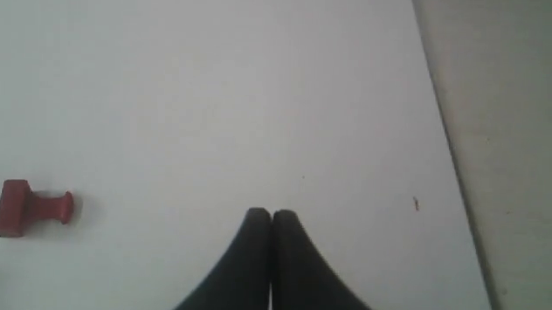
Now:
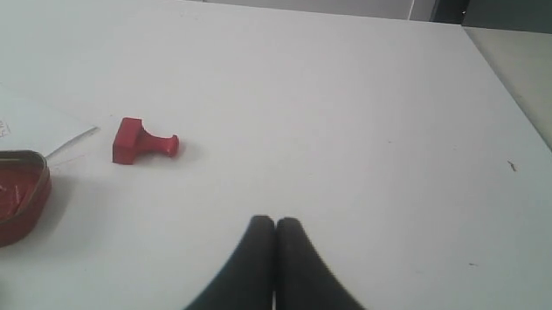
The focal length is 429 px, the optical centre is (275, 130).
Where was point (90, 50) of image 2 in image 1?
out of view
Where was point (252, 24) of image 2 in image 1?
out of view
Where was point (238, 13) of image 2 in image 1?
out of view
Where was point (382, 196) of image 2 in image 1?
hidden
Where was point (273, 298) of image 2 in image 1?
on the gripper
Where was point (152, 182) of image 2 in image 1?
[46, 258]
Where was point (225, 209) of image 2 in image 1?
[127, 290]
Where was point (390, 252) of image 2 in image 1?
out of view
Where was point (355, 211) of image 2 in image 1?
hidden
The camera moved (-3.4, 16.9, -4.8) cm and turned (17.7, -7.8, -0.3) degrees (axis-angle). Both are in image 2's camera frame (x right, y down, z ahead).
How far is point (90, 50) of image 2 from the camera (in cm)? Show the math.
Match in image 1: out of view, so can't triangulate
Depth ≈ 57.3 cm
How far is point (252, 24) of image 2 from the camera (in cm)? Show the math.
Match in image 1: out of view, so can't triangulate
Depth ≈ 66.2 cm
